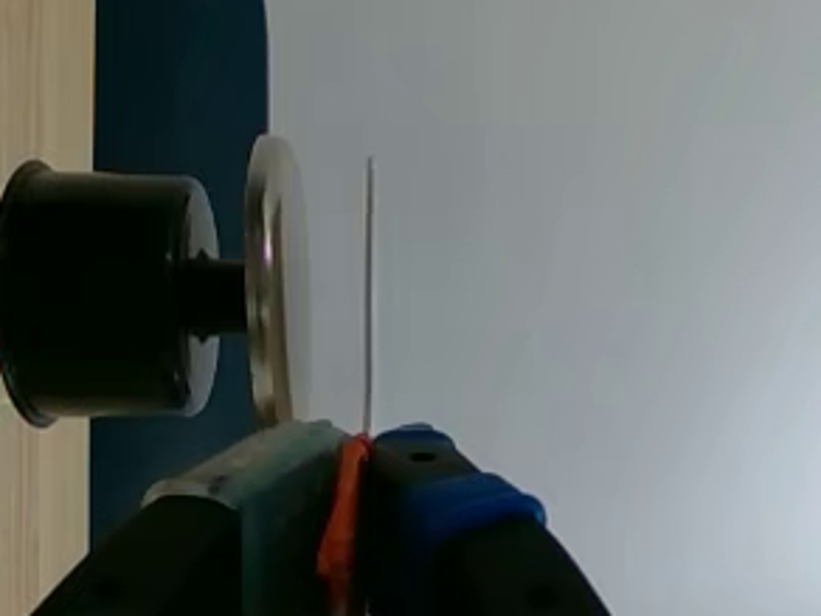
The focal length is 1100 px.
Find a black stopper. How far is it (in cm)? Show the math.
Location: (111, 285)
Opposite edges: (119, 175), (119, 414)
Apparent span = 414 - 175 = 239 px
Real span ≈ 3.4 cm
Depth = focal length × real span / apparent span = 1100 × 3.4 / 239 = 15.6 cm
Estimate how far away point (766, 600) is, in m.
2.057
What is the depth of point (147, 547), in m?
0.094
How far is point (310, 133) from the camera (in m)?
1.200
